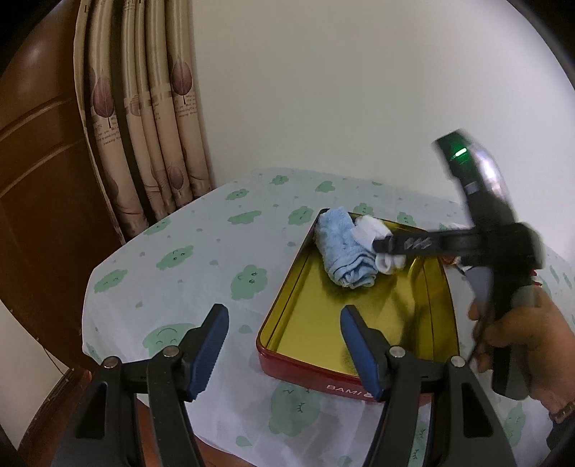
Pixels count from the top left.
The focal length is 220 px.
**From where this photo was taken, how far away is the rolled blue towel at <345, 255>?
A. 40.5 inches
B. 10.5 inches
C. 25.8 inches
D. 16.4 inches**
B. 10.5 inches

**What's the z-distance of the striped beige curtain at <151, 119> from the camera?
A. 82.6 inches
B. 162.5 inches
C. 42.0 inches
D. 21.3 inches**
D. 21.3 inches

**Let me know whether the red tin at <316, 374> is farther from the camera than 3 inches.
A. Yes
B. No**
A. Yes

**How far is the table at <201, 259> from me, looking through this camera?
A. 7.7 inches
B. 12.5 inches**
B. 12.5 inches

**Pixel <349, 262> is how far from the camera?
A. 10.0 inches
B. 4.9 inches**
A. 10.0 inches

